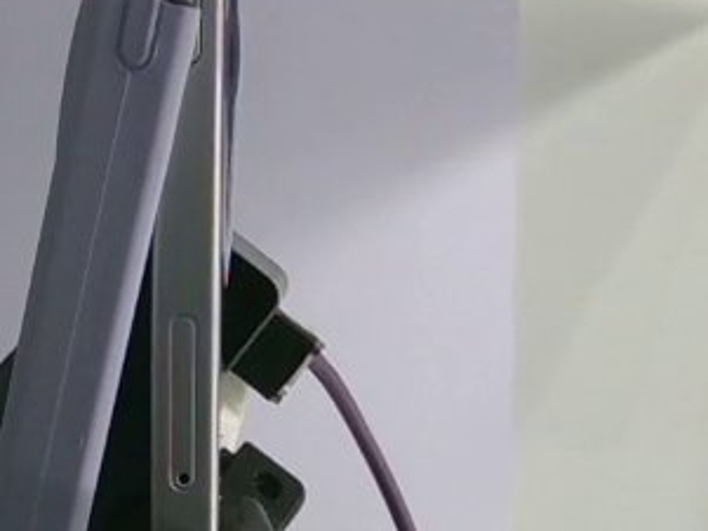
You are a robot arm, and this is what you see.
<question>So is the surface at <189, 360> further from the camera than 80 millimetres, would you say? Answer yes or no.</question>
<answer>yes</answer>
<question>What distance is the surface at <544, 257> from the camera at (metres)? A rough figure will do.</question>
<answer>1.00</answer>
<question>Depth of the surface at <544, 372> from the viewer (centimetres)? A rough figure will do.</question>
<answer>99</answer>
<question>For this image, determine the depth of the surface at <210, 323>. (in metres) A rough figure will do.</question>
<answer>0.12</answer>
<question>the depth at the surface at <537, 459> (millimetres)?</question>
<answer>972</answer>
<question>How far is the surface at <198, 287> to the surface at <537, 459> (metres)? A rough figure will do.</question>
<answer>0.90</answer>
